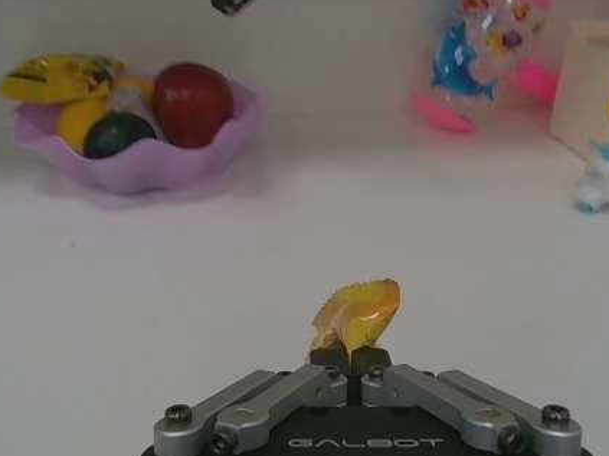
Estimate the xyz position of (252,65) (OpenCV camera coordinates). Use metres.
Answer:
(-0.057, -0.180, 0.624)

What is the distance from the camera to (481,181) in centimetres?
51.9

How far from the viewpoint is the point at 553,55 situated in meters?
0.678

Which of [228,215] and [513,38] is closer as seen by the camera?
[228,215]

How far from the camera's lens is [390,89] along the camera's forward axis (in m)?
0.670

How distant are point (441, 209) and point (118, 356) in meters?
0.283

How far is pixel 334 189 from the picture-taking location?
1.639 feet

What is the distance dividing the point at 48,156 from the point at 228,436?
0.388 meters

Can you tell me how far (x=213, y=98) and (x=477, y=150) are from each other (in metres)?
0.275

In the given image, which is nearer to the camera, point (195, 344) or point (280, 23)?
point (195, 344)

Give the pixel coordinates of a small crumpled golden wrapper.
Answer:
(359,309)

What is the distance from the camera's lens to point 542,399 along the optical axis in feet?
0.965

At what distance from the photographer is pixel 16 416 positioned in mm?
278

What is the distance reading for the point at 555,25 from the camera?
0.666m

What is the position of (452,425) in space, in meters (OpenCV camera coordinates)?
(0.037, 0.049, 0.138)

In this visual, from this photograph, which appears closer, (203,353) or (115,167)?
(203,353)

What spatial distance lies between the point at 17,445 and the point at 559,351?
0.291 m

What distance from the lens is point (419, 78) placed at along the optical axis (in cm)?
67.0
